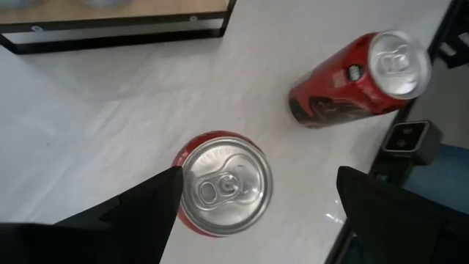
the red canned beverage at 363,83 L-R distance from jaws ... Right by 81 mm.
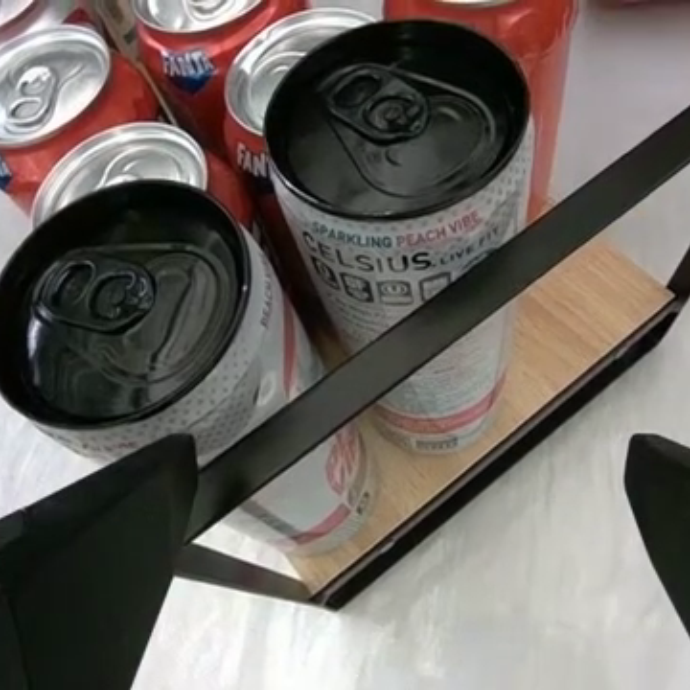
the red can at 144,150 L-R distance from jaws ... Left by 70 mm.
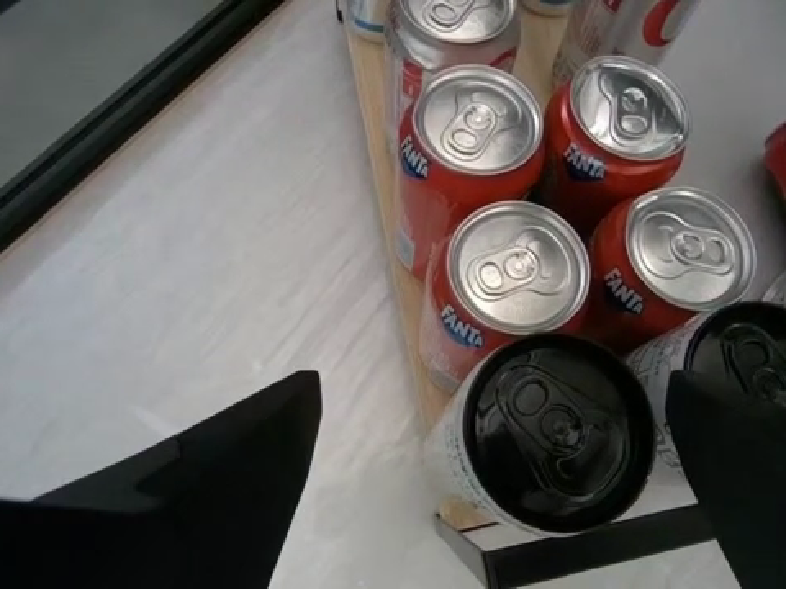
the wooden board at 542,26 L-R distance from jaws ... Right by 66 mm.
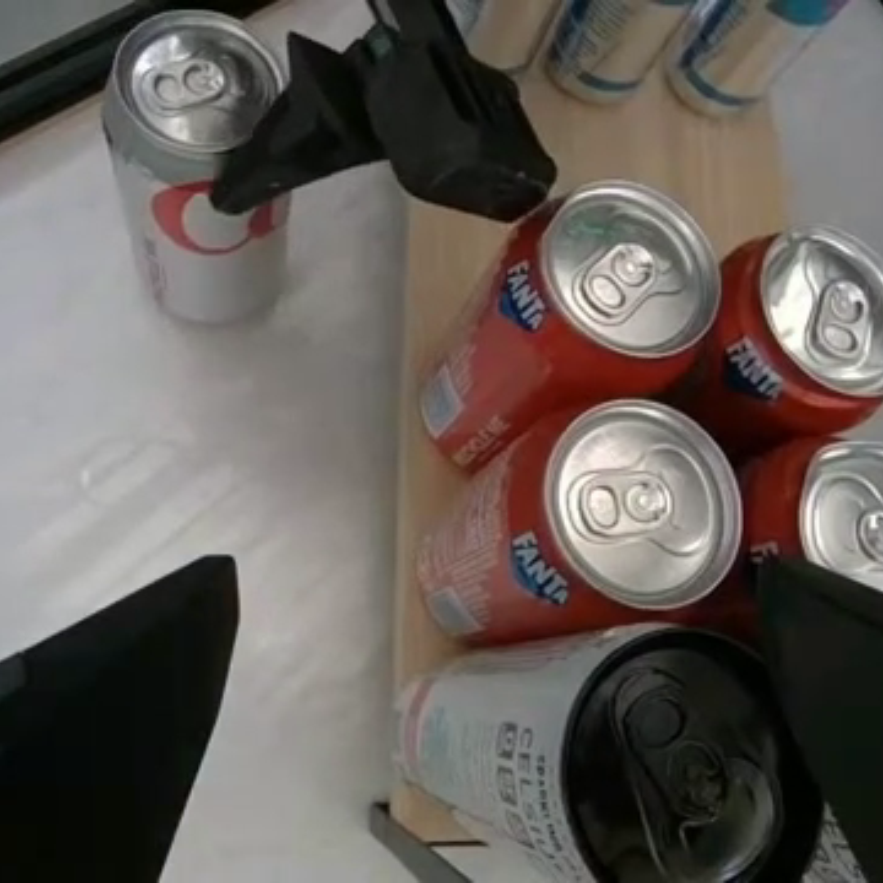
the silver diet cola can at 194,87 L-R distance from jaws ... Left by 81 mm.
